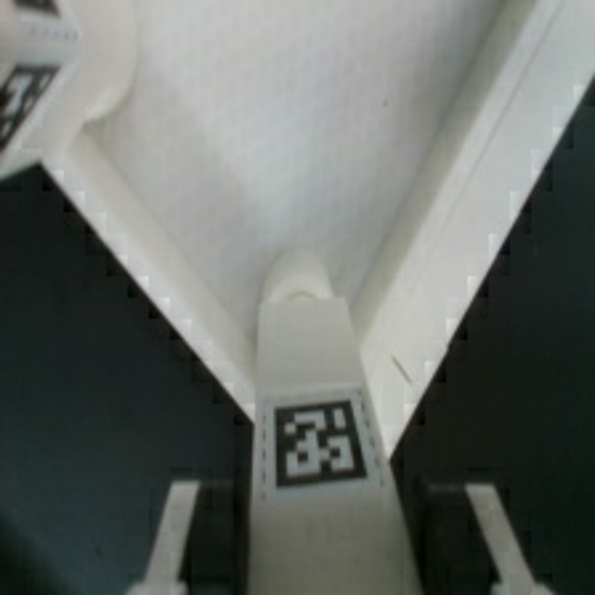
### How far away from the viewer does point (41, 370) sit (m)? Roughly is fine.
It's roughly 0.18 m from the lens.

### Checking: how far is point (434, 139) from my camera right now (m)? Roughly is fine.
Somewhere near 0.18 m.

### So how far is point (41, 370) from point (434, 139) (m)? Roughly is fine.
~0.18 m

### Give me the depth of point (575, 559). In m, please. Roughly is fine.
About 0.22 m from the camera.

